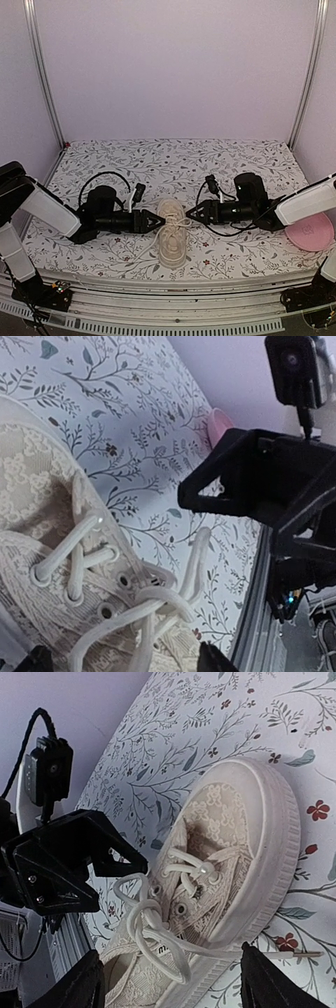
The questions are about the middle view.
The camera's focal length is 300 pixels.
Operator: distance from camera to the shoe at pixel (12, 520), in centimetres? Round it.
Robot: about 11 centimetres
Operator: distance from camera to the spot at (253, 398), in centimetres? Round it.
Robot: about 64 centimetres
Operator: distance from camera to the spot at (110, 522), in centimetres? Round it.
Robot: about 15 centimetres
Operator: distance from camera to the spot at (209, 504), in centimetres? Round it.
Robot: about 20 centimetres
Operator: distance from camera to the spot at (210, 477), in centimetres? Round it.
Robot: about 19 centimetres
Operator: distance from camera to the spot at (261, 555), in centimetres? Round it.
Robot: about 51 centimetres
